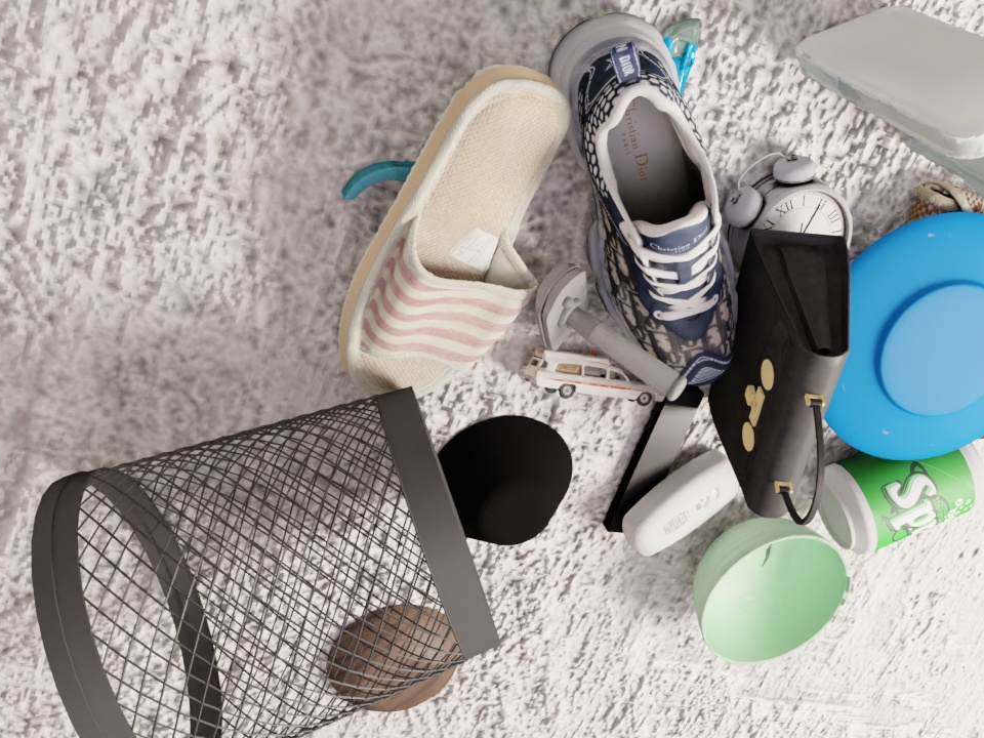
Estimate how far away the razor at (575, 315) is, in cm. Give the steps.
Edges: (551, 270), (673, 400)
Physical span across the line of sight ≈ 12.7 cm
Apparent span = √((673 − 551)² + (400 − 270)²) = 178 px
Focal length ≈ 940 px
Depth = focal length × physical span / apparent span = 940 × 12.7 / 178 = 67.1 cm
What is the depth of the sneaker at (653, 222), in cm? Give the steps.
Edges: (610, 14), (695, 387)
Physical span across the line of sight ≈ 25.5 cm
Apparent span = √((695 − 610)² + (387 − 14)²) = 383 px
Depth = focal length × physical span / apparent span = 940 × 25.5 / 383 = 62.6 cm
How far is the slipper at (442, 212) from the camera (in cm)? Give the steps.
Edges: (545, 75), (370, 395)
Physical span across the line of sight ≈ 24.0 cm
Apparent span = √((545 − 370)² + (395 − 75)²) = 365 px
Depth = focal length × physical span / apparent span = 940 × 24.0 / 365 = 61.8 cm
